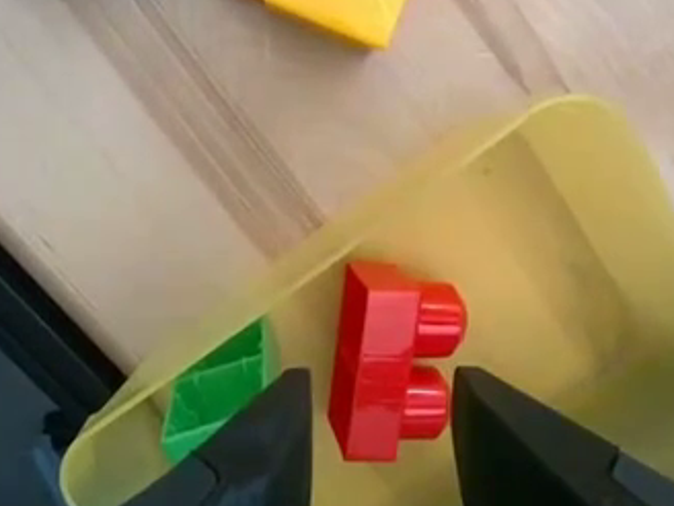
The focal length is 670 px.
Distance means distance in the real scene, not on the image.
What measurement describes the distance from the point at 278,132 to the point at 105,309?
0.089 meters

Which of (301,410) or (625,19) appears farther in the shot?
(625,19)

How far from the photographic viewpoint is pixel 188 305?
243 mm

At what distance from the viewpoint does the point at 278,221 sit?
23.7cm

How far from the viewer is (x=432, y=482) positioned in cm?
26.7

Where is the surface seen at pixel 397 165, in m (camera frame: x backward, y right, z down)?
(-0.235, 0.021, -0.030)

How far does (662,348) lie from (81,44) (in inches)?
8.89

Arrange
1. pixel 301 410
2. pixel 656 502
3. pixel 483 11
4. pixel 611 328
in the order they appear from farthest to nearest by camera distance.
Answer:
pixel 611 328, pixel 483 11, pixel 301 410, pixel 656 502

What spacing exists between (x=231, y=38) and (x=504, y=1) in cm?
9.1

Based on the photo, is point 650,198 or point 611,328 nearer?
point 650,198

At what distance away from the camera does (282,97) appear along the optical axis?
22.7 cm

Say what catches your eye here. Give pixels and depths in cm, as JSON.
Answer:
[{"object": "yellow tray", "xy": [601, 225], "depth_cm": 23.1}, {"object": "small red block", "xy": [389, 360], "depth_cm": 21.7}]

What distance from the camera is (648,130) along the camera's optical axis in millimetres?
239

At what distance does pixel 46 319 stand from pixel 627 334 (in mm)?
216

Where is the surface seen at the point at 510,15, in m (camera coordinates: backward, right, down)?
(-0.226, 0.057, -0.078)

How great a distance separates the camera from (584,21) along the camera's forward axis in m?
0.228

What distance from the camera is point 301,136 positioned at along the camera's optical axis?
230 millimetres

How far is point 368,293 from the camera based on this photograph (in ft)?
0.696
